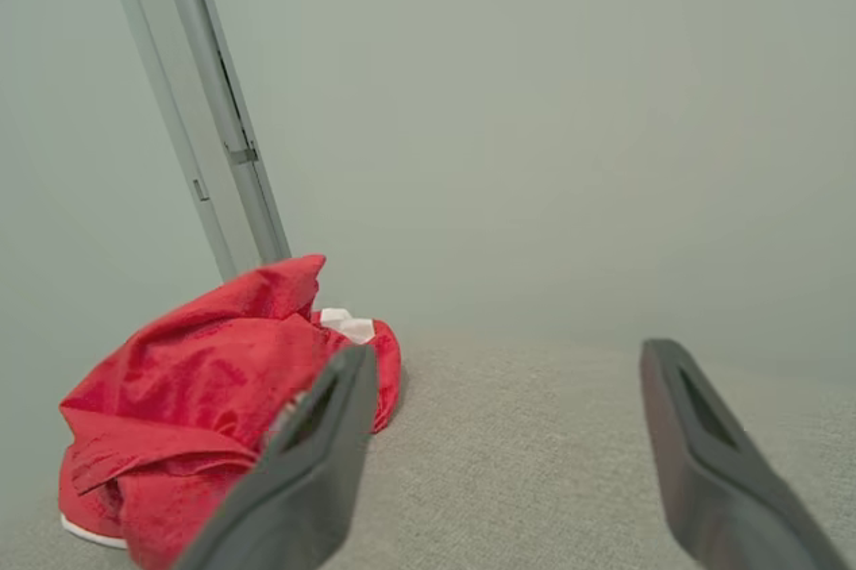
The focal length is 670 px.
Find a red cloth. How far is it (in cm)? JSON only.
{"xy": [169, 411], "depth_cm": 37.3}
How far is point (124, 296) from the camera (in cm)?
102.1
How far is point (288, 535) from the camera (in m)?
0.078
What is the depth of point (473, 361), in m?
0.526
